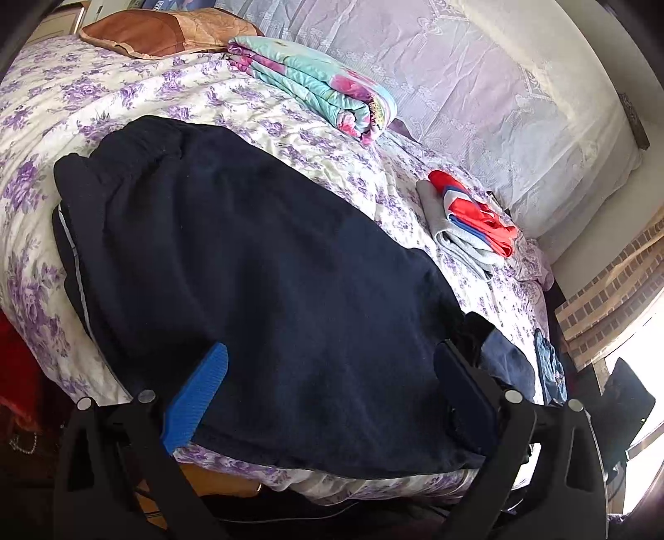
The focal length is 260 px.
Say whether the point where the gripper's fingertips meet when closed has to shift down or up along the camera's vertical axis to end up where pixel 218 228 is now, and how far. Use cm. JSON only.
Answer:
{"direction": "up", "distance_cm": 5.9}

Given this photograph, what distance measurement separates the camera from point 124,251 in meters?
0.088

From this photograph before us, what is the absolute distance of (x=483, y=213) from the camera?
48.8 cm

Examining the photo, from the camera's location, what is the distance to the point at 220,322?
11.0 centimetres

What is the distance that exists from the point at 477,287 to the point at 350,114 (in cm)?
45.2

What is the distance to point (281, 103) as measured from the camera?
0.396 m

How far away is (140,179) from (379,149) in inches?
25.24

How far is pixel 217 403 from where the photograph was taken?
95 millimetres

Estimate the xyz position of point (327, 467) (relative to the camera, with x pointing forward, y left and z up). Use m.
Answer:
(0.113, 0.002, -0.109)

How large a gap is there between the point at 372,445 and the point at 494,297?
0.541 m

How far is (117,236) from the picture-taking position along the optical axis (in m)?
0.088

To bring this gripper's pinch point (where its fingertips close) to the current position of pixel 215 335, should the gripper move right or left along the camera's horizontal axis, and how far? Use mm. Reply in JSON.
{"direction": "left", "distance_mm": 52}

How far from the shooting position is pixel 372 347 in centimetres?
16.5

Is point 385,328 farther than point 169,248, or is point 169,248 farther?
point 385,328

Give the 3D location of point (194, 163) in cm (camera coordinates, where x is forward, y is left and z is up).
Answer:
(13.3, 8.5, 6.8)

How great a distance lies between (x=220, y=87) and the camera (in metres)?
0.299

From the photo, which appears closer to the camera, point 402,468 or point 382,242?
point 402,468

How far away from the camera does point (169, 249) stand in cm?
10.3

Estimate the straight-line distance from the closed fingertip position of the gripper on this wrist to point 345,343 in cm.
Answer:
2.6

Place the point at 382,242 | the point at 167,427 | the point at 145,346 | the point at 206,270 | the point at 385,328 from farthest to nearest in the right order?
the point at 382,242, the point at 385,328, the point at 206,270, the point at 145,346, the point at 167,427

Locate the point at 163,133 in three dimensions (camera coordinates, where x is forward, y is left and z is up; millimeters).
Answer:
(121, 108, 90)

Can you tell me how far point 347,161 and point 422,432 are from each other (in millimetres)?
377

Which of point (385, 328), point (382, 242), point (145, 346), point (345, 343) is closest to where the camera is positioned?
point (145, 346)

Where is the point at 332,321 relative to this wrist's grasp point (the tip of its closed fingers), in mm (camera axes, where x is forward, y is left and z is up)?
(23, -2, 5)

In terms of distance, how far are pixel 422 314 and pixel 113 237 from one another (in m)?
0.233

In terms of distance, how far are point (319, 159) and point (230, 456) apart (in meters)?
0.351

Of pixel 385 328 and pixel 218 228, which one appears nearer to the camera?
pixel 218 228
